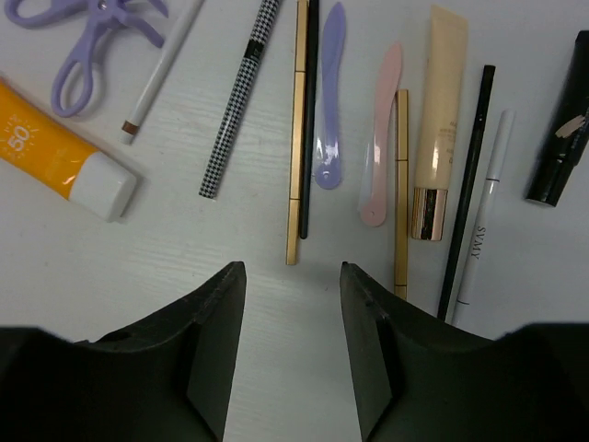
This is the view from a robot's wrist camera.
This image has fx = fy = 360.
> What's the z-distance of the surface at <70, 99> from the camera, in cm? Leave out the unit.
22
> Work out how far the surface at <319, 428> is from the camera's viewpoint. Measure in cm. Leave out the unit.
23
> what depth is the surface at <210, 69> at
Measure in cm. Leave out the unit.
21
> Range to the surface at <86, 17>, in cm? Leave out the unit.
22
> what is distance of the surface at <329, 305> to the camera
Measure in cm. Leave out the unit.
22
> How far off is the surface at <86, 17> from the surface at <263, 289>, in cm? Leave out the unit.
20
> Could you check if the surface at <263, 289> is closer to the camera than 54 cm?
yes
